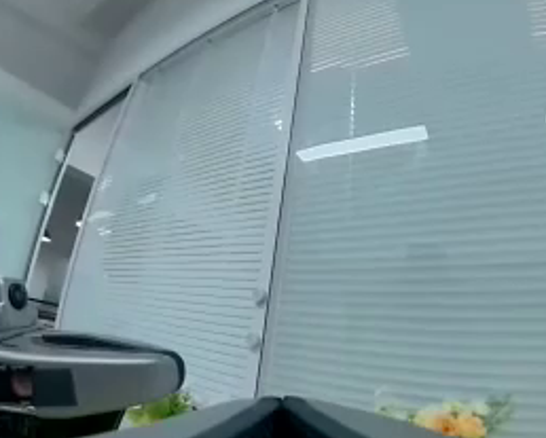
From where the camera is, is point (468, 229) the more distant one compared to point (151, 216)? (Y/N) N
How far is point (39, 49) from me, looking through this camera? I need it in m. Point (39, 49) lies at roughly 2.188 m from the camera.
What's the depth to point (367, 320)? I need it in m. The image puts point (367, 320) at a depth of 0.549 m.
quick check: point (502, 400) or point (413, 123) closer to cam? Between point (502, 400) and point (413, 123), the lens is nearest to point (502, 400).
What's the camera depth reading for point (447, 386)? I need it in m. From where the picture was taken, point (447, 386) is about 0.430 m away.
